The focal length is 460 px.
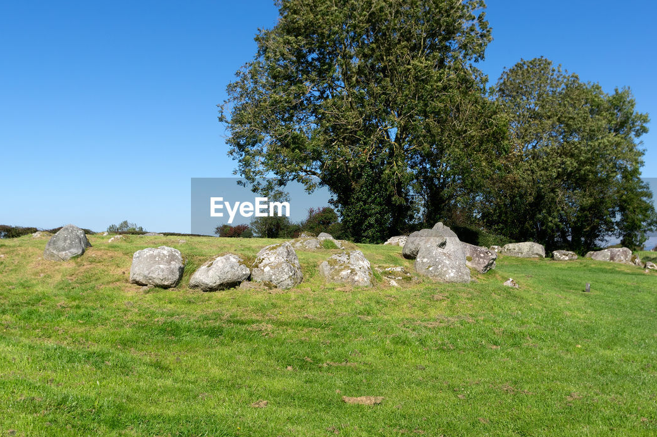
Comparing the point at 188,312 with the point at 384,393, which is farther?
the point at 188,312

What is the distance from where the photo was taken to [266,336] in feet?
44.6

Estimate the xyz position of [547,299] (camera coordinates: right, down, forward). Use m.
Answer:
(9.25, 3.42, 19.81)

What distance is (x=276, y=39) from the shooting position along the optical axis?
3735 cm

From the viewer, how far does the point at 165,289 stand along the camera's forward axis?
17701 mm

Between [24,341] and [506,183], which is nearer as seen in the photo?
[24,341]

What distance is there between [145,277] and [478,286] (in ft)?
45.8

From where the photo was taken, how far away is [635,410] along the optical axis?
9.56 metres

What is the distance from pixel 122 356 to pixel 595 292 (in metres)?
22.4

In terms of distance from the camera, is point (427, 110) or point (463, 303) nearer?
point (463, 303)

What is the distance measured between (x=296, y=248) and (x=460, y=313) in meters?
9.59

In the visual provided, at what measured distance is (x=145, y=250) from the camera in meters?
18.6

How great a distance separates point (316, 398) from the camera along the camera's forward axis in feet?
31.5

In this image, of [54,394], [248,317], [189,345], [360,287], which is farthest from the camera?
[360,287]

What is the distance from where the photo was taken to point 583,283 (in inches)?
1020

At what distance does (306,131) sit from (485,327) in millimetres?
22719

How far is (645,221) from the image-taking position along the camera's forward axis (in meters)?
46.4

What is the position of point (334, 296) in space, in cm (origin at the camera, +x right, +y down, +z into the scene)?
(20, 292, 1732)

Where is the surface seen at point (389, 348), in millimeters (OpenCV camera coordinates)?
(1707, 3683, 13113)

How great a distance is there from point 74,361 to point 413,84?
2884 centimetres

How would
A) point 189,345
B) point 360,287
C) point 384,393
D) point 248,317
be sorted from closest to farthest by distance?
point 384,393, point 189,345, point 248,317, point 360,287

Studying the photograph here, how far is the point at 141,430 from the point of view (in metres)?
7.23

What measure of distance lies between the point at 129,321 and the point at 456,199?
3109 cm
